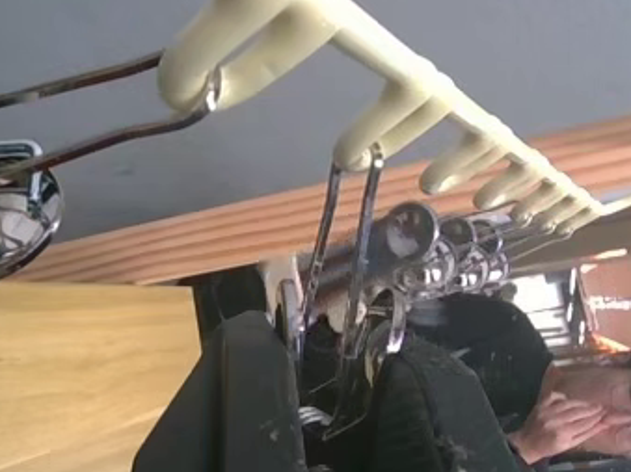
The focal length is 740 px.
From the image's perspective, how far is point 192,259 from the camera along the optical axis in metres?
0.507

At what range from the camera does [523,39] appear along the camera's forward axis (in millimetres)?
470

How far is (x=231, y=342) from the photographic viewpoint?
79 millimetres

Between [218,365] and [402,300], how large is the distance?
1.16 inches

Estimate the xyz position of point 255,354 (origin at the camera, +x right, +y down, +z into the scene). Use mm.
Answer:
(-6, 13, 78)

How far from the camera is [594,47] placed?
463mm

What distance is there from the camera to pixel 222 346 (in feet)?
0.263

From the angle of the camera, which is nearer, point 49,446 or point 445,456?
point 445,456

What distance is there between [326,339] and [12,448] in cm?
34.6

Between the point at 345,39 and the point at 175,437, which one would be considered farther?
the point at 345,39

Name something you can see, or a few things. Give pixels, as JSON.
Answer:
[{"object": "metal clips", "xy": [341, 255]}]

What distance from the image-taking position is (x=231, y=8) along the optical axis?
8.5 centimetres

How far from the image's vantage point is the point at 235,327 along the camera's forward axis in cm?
8.2

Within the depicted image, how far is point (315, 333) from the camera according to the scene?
0.300ft

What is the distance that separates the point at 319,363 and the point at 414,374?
0.051 ft

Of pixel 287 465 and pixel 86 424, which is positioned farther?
pixel 86 424

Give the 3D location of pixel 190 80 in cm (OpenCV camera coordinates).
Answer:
(-1.6, -2.0, 9.4)

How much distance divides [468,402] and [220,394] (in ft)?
0.083
